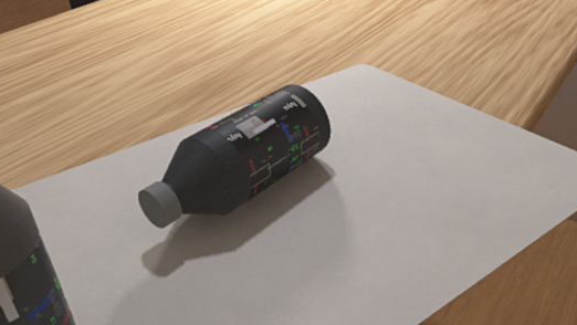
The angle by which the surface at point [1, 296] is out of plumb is 0°.
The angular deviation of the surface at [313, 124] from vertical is 23°.
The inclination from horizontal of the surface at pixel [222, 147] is 30°.
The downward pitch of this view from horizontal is 32°.
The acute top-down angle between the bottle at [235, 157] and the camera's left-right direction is 48°.
